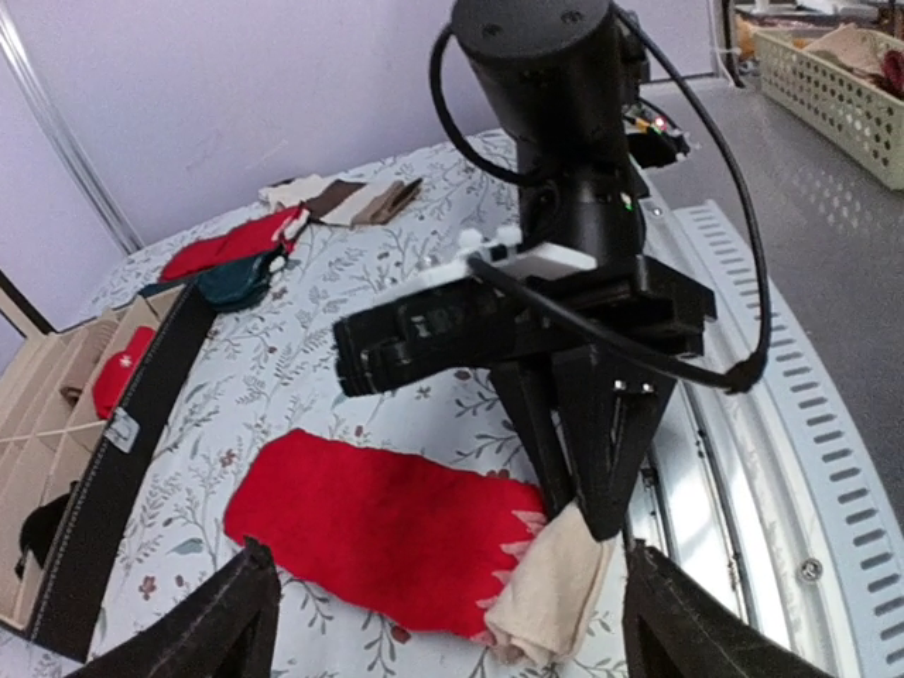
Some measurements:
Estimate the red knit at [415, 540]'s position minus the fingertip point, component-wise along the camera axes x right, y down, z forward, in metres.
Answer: (-0.014, 0.042, 0.109)
